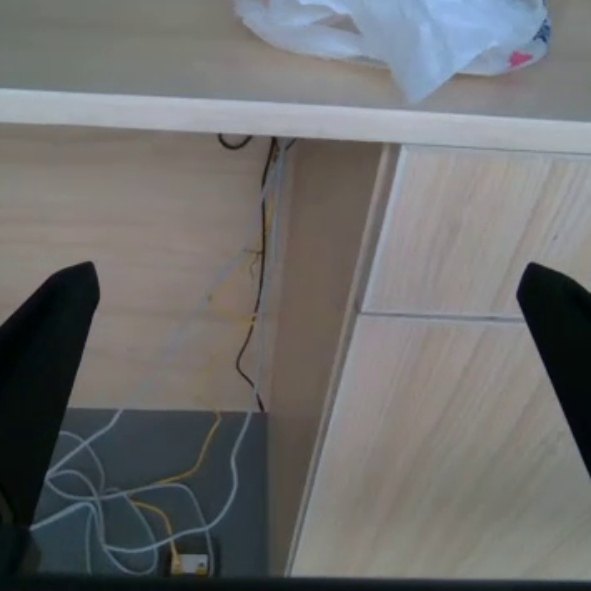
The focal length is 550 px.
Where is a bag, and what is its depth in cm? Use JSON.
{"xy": [433, 34], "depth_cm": 26.0}
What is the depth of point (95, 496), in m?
1.109
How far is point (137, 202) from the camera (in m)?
0.893
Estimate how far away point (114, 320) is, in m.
1.074
